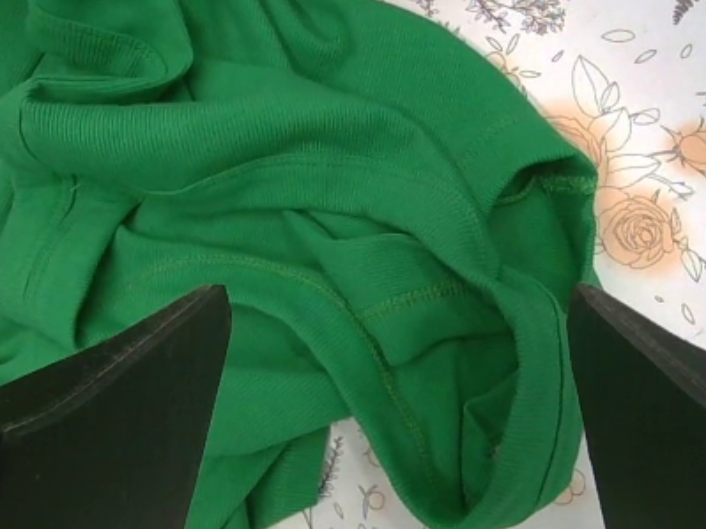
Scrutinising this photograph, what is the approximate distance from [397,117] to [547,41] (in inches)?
2.84

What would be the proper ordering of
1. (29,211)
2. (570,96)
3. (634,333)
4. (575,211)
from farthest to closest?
(29,211), (570,96), (575,211), (634,333)

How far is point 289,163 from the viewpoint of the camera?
0.261 m

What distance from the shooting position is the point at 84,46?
10.90 inches

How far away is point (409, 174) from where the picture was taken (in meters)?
0.250

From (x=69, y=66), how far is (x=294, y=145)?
111 millimetres

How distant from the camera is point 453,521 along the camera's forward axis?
222mm

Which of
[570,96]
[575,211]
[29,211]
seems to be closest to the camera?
[575,211]

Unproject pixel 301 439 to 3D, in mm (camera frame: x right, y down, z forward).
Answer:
(-20, 68, 278)

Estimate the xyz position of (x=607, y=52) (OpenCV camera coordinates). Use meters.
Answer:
(0.100, -0.083, 0.261)

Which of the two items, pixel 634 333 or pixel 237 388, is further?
pixel 237 388

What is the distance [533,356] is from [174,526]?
122mm

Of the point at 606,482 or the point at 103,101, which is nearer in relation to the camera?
the point at 606,482

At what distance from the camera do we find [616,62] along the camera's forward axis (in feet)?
0.851

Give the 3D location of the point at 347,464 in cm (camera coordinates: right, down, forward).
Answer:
(-0.2, 7.8, 28.0)

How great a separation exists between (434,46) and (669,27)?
92 millimetres

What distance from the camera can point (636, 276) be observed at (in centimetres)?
25.2

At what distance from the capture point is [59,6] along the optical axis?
259 mm

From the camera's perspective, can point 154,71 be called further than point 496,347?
Yes

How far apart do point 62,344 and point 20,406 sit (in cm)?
20.7

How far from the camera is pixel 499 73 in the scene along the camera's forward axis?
25.7 cm

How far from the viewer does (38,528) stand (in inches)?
3.05

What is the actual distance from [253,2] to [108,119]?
77 mm
